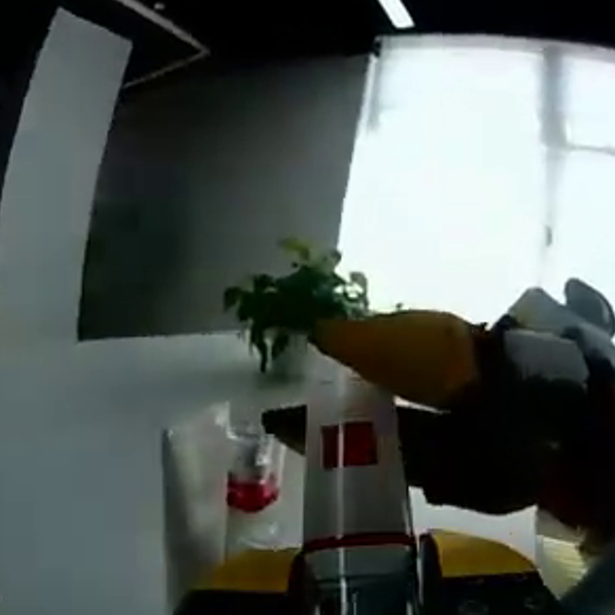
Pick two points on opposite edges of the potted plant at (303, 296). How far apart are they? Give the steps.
True size ≈ 28.5 cm
Edges: (248, 344), (336, 268)
Size in pixels = √((336 - 248)² + (344 - 268)²) = 116 px
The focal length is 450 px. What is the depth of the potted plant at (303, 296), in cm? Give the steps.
Distance from the camera = focal length · true size / size in pixels = 450 · 28.5 / 116 = 110.6 cm
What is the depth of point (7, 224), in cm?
203.2
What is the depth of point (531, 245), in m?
2.322
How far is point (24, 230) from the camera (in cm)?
215.5
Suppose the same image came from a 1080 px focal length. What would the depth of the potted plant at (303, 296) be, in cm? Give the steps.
Distance from the camera = focal length · true size / size in pixels = 1080 · 28.5 / 116 = 265.3 cm
